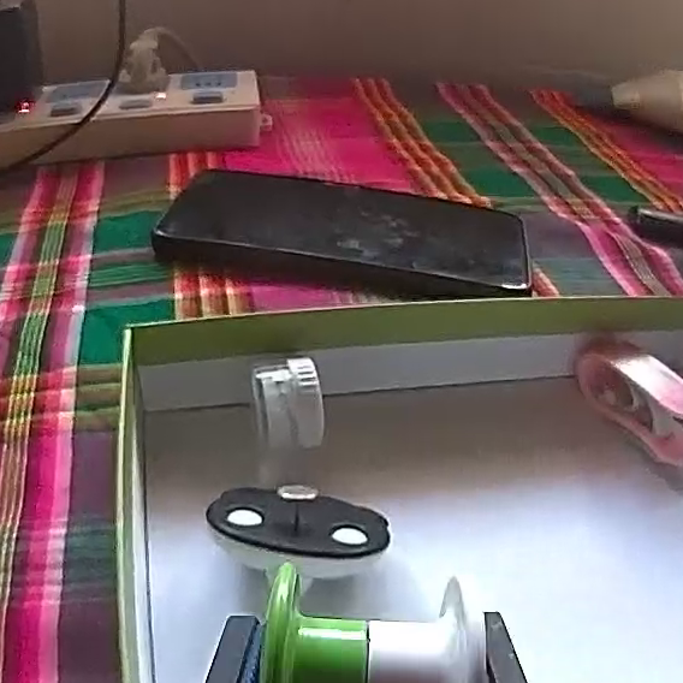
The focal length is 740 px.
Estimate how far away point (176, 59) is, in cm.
44.1
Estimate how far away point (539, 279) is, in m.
0.318
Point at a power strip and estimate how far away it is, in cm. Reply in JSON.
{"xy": [211, 110], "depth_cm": 37.9}
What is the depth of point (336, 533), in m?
0.185
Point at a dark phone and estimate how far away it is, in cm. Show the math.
Position in the image: (303, 229)
Opposite edges: (167, 210), (528, 260)
Apparent size = √((528 − 167)² + (260 − 210)²) = 364 px
Actual size ≈ 16.1 cm
Depth = focal length × actual size / apparent size = 740 × 16.1 / 364 = 32.7 cm
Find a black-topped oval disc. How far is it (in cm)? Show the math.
Position in the image: (310, 528)
Opposite edges: (207, 515), (389, 543)
Apparent size = √((389 − 207)² + (543 − 515)²) = 184 px
Actual size ≈ 4.6 cm
Depth = focal length × actual size / apparent size = 740 × 4.6 / 184 = 18.5 cm
